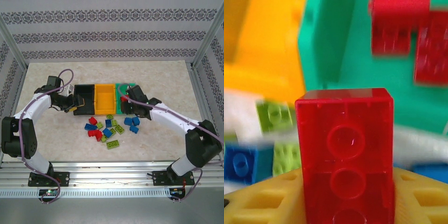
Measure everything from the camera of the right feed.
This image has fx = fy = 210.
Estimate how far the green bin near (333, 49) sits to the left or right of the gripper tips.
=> Around 1.2 centimetres left.
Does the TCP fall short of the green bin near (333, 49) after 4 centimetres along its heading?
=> yes
